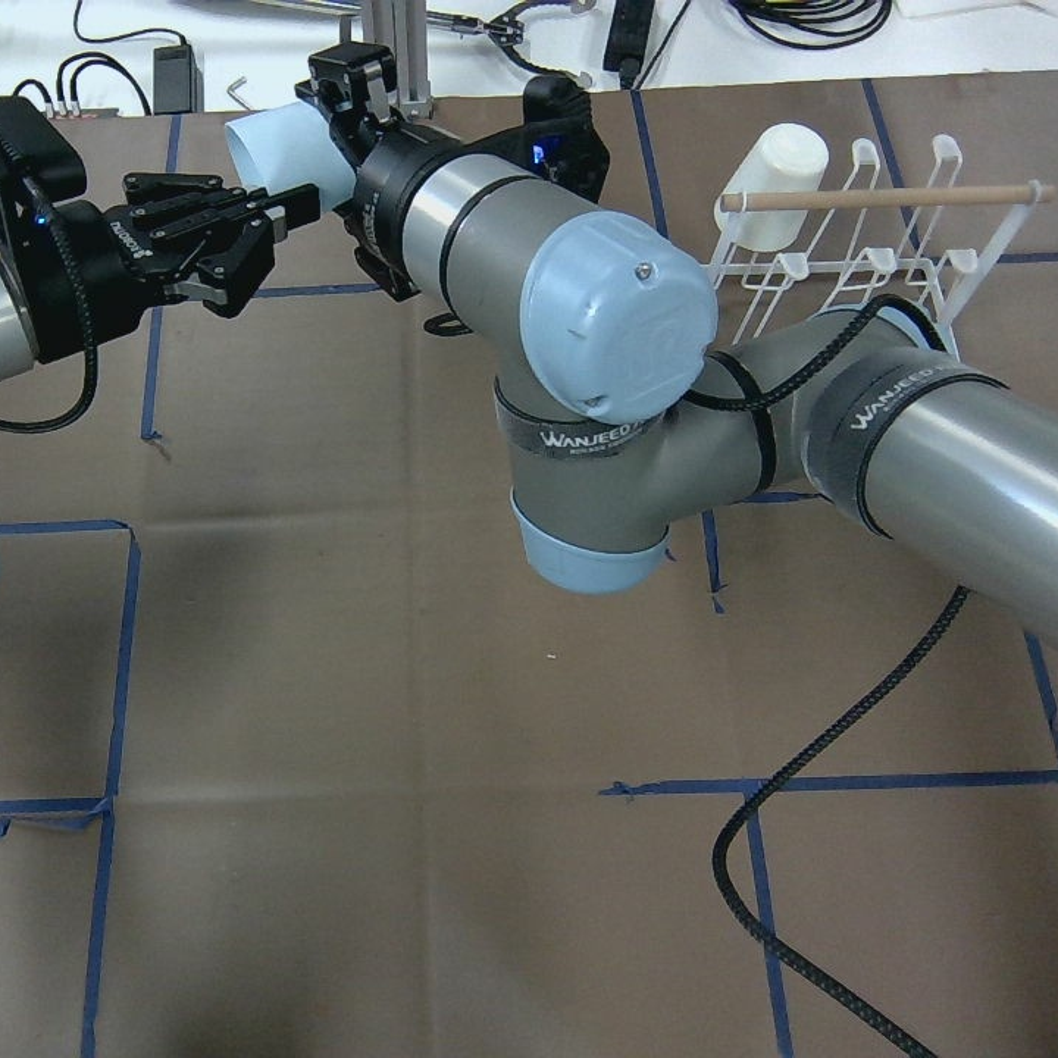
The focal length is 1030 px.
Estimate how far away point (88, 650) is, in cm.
84.6
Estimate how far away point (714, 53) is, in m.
1.20
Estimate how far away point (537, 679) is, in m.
0.82
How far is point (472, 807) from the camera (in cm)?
77.9
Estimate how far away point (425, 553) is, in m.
0.87
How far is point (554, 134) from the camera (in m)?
0.53
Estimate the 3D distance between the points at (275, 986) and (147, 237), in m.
0.52
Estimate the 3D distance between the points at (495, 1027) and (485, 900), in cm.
8.4
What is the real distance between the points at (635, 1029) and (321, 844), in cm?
25.6
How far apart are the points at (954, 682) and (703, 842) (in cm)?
24.0
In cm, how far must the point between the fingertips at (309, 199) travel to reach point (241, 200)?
4.3
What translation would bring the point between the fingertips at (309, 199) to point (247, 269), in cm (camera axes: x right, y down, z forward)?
-2.9, 5.6, -5.5
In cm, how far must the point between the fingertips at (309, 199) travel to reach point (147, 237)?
10.4
